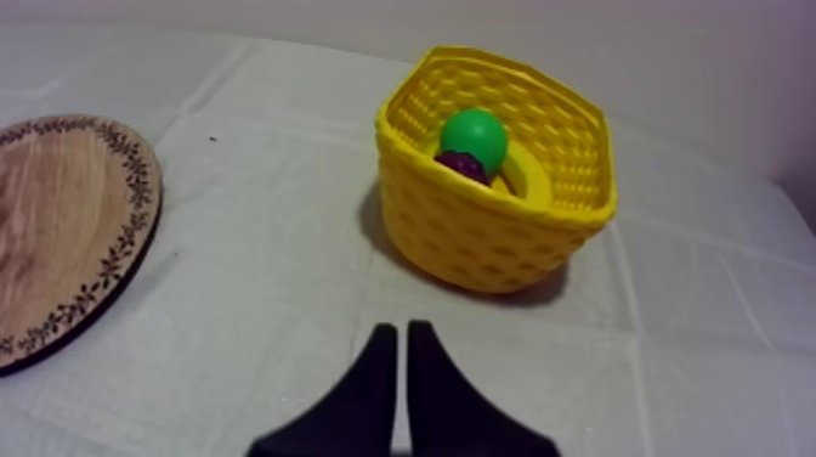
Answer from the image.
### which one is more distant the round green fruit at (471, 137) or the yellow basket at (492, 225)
Between the round green fruit at (471, 137) and the yellow basket at (492, 225), the greater distance from the camera belongs to the round green fruit.

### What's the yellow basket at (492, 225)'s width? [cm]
Width-wise, the yellow basket at (492, 225) comes in at 16 cm.

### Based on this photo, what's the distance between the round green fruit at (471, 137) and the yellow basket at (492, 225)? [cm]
Straight-line distance, the round green fruit at (471, 137) to the yellow basket at (492, 225): 14 cm.

